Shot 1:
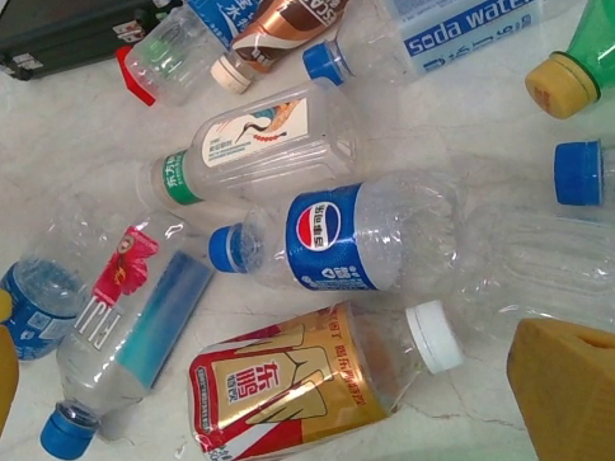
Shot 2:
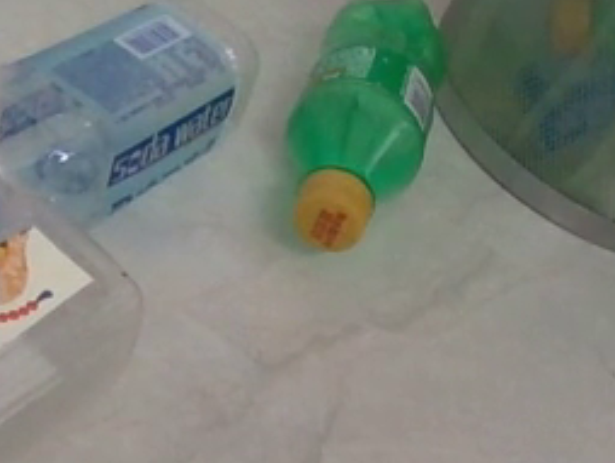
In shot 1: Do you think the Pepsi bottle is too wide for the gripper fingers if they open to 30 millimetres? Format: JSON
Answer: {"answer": true}
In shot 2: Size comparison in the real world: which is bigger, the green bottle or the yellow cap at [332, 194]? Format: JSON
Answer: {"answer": "green bottle"}
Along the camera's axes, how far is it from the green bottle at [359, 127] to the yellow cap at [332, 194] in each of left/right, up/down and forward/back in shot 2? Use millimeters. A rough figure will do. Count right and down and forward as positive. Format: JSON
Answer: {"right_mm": -12, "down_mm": 31, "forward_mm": -18}
